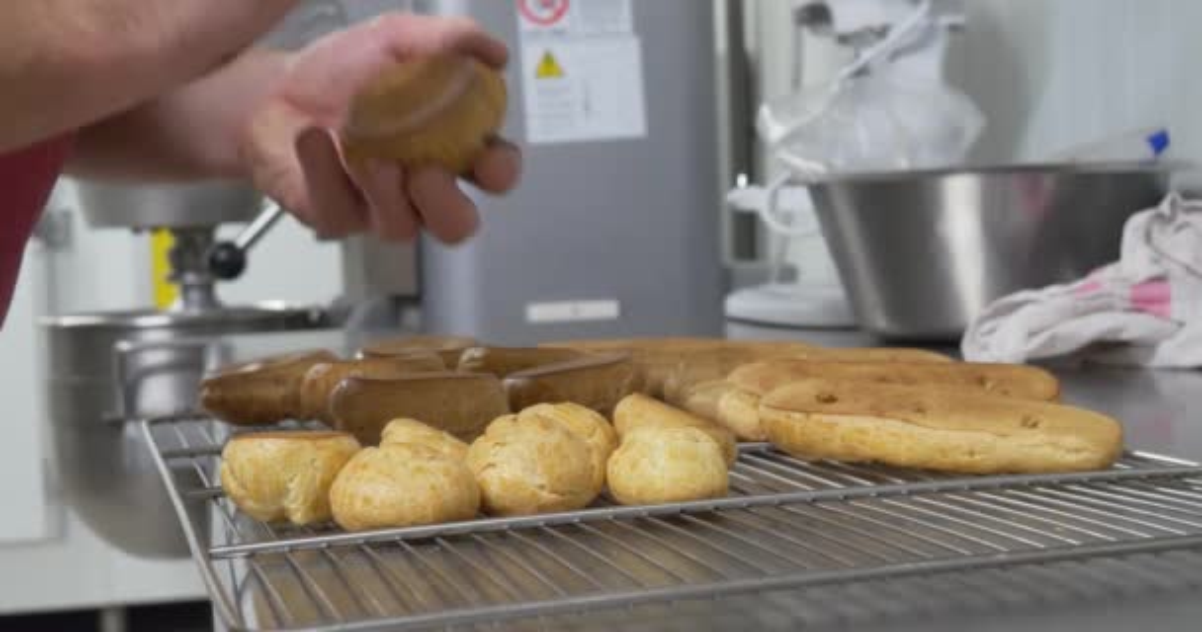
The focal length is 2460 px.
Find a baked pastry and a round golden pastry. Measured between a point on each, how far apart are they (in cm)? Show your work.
Baked pastry: pixel (938, 427), depth ~ 87.4 cm
Round golden pastry: pixel (428, 113), depth ~ 101.6 cm
Gap across the image ~ 22.8 cm
Depth gap = 101.6 - 87.4 = 14.2 cm
Distance = sqrt(gap across the image**2 + depth gap**2) = sqrt(22.8**2 + 14.2**2) = 26.9 cm
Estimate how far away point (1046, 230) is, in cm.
127.9
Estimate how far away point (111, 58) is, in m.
0.803
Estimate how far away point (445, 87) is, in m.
1.013
